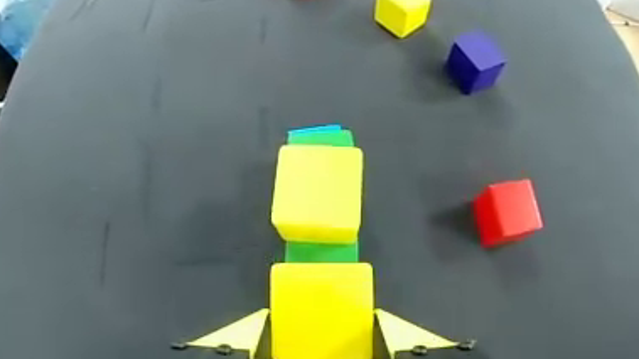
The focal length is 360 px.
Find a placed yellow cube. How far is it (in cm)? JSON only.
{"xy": [319, 192], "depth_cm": 12.4}
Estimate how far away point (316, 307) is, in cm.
10.2
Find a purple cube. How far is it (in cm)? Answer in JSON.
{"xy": [472, 61], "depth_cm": 21.7}
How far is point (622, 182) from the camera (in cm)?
21.2
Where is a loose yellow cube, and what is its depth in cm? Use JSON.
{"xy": [402, 7], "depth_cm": 23.6}
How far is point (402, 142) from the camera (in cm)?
23.0
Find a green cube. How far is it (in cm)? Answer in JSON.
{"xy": [319, 250], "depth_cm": 14.1}
